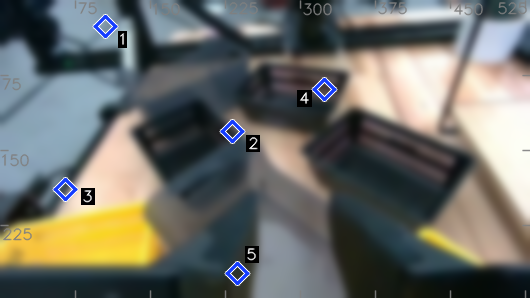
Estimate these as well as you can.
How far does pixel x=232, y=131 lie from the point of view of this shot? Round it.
40 cm
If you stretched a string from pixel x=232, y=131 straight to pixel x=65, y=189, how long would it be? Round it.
26 cm
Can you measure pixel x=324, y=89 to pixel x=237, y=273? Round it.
46 cm
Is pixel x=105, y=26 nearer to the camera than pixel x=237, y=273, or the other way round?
pixel x=237, y=273
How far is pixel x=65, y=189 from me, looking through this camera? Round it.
43 cm
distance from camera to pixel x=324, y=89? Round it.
50 cm
